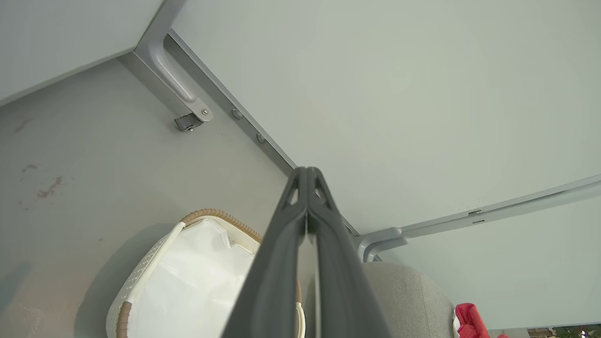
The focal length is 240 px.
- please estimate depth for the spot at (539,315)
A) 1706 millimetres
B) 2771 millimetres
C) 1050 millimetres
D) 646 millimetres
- C)
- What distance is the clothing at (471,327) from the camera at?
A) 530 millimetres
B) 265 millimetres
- A)
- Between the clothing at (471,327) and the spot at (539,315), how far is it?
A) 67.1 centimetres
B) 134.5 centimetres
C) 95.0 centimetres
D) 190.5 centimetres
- C)
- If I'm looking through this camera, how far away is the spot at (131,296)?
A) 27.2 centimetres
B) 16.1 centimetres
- A)
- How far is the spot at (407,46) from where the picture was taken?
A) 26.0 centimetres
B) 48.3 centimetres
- B)
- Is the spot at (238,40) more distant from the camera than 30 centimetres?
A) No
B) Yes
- B)
